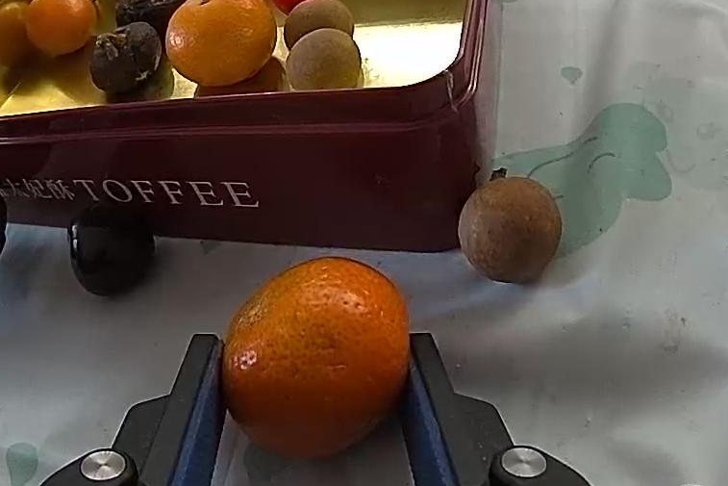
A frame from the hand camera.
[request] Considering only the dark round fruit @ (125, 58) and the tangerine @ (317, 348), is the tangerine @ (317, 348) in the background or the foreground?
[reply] The foreground
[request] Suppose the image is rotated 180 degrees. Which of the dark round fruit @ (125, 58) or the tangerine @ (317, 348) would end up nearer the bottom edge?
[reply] The dark round fruit
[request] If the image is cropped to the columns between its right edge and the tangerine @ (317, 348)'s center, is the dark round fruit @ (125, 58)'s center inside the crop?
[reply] No
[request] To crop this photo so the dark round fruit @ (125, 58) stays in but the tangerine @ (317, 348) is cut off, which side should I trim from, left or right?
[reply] Right
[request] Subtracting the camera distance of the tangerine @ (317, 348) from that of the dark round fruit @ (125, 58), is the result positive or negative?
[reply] Positive
